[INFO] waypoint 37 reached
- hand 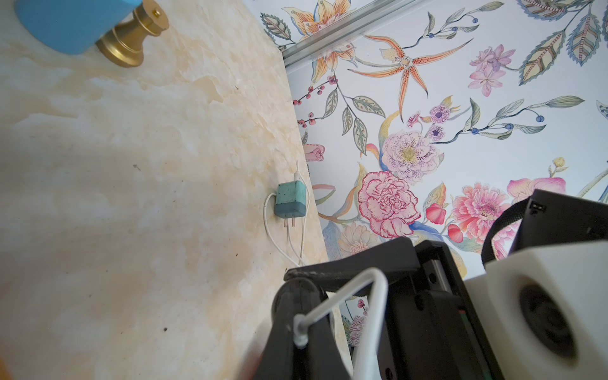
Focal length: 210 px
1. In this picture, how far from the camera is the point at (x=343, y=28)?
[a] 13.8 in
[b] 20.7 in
b
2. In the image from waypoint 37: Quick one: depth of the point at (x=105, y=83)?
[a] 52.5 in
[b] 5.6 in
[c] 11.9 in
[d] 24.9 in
b
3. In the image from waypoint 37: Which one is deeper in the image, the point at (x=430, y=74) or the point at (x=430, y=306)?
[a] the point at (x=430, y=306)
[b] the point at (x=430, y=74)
b
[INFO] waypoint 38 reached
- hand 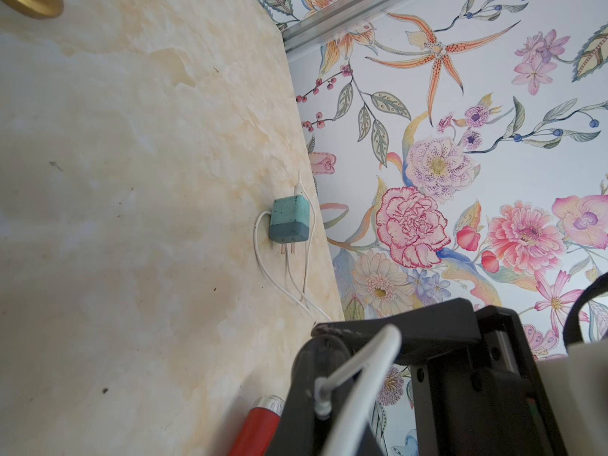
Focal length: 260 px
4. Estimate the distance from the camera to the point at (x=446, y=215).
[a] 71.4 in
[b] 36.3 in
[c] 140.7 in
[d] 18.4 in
d
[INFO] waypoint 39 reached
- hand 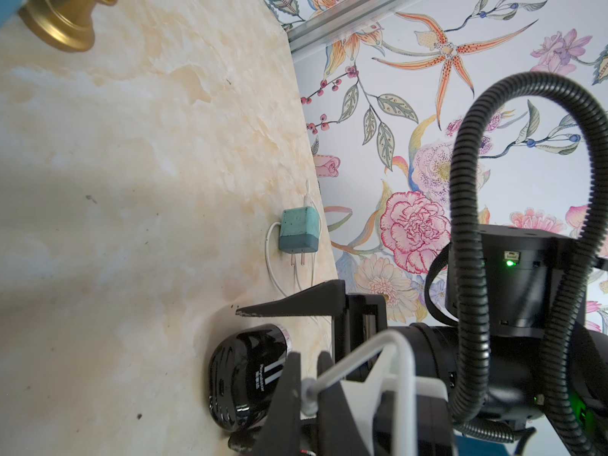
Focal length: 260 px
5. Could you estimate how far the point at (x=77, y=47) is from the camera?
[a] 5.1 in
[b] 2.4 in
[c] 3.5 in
a
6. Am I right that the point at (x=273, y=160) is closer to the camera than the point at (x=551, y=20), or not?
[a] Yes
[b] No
a
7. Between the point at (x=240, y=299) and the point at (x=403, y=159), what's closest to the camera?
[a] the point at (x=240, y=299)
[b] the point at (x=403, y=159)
a
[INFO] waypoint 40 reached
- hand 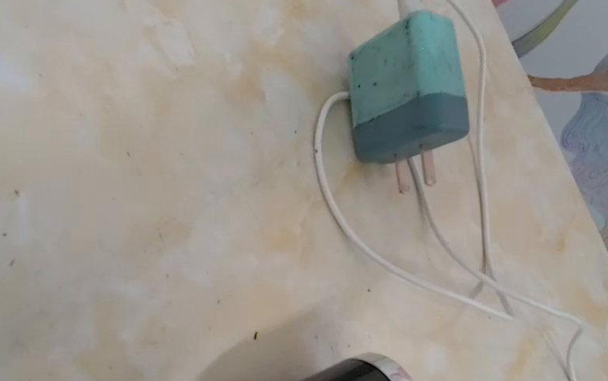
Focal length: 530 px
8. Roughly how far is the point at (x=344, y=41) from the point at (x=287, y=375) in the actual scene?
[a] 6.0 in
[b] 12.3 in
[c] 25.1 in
a
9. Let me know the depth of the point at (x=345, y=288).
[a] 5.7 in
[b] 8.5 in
b
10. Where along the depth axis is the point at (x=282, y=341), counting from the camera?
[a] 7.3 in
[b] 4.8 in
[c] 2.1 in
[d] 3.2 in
a
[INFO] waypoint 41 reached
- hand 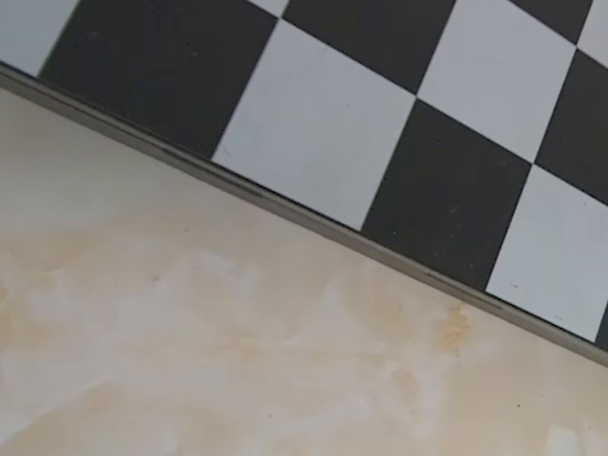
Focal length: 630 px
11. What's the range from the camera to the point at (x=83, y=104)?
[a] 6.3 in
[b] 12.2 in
a
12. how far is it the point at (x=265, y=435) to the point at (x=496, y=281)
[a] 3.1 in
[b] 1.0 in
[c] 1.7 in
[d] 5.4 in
a
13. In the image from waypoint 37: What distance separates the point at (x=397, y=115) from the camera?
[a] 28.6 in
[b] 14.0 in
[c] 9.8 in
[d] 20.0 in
d
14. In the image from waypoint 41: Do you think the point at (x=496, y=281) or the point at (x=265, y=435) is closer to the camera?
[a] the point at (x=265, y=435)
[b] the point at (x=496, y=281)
b
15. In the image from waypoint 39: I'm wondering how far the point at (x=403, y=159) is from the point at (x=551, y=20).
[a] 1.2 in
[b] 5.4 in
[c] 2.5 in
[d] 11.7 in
d
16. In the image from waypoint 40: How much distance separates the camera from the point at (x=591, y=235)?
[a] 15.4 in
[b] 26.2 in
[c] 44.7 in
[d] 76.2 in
a
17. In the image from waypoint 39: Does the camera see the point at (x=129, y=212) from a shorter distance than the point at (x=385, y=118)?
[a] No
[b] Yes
b
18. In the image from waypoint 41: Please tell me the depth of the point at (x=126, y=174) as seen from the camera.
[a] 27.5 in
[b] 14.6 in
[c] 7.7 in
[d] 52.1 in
c
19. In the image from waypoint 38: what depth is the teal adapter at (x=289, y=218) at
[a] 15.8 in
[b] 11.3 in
b
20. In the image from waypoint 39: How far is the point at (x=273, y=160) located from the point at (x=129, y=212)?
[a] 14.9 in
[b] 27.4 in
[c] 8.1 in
c
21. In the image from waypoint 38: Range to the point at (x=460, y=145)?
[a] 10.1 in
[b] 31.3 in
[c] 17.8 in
c
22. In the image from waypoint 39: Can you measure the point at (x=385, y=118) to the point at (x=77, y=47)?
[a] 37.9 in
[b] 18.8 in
b
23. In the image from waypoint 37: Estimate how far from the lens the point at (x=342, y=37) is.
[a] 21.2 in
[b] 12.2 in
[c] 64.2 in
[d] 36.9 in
a
